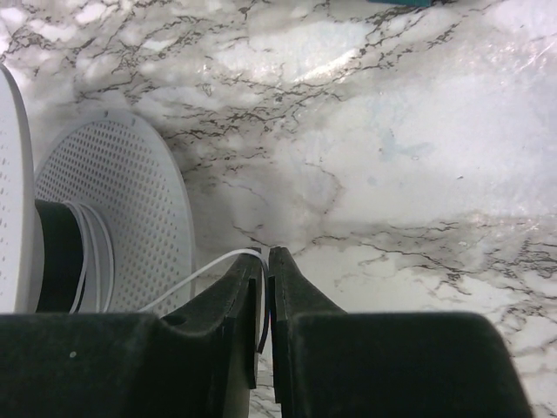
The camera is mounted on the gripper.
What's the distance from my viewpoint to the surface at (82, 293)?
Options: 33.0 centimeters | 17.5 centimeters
17.5 centimeters

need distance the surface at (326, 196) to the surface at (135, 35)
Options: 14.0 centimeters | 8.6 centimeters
14.0 centimeters

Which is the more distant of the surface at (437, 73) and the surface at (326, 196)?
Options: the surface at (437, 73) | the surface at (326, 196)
the surface at (326, 196)

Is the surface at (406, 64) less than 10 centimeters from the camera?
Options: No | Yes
No

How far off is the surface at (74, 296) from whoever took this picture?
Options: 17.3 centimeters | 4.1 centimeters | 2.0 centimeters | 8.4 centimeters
17.3 centimeters

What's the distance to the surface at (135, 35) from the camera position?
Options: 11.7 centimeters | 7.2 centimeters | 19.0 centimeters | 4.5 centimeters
19.0 centimeters

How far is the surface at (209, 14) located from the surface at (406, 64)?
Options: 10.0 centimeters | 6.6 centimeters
10.0 centimeters

